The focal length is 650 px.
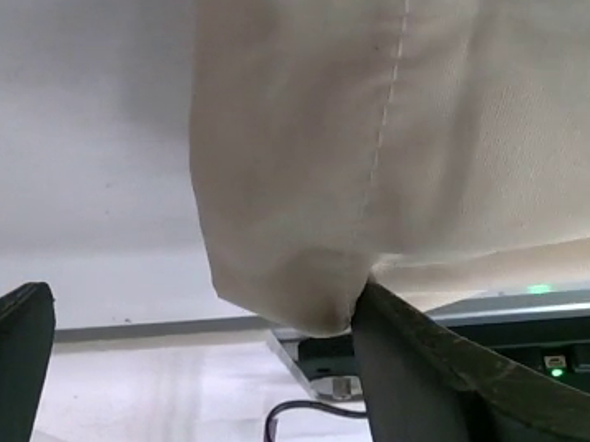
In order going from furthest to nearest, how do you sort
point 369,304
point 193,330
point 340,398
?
1. point 340,398
2. point 193,330
3. point 369,304

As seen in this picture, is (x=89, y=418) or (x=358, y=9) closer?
(x=358, y=9)

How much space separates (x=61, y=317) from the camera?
0.246 meters

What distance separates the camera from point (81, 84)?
0.127 meters

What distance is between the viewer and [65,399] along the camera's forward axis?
13.29 inches

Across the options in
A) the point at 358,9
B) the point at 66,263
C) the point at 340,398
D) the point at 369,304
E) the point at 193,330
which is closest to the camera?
the point at 358,9

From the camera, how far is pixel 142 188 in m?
0.163

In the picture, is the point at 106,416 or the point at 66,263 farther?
the point at 106,416

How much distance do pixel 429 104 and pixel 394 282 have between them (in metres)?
0.083

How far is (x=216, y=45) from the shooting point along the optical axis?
0.112m

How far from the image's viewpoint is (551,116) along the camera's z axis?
0.431ft

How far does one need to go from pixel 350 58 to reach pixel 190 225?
0.276 feet

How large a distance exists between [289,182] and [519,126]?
47 mm

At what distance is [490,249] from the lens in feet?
0.515

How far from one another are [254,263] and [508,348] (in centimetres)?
16.0

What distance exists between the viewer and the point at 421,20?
0.354ft

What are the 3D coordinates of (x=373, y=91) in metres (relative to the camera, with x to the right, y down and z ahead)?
(0.013, -0.023, 0.115)

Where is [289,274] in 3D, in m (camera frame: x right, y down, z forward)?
(-0.001, 0.011, 0.132)

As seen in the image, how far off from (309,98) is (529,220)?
65 millimetres

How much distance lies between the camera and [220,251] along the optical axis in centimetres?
13.1

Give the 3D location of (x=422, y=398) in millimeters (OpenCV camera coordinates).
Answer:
(19, 27, 101)

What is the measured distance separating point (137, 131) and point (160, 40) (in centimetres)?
3.0

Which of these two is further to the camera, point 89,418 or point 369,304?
point 89,418
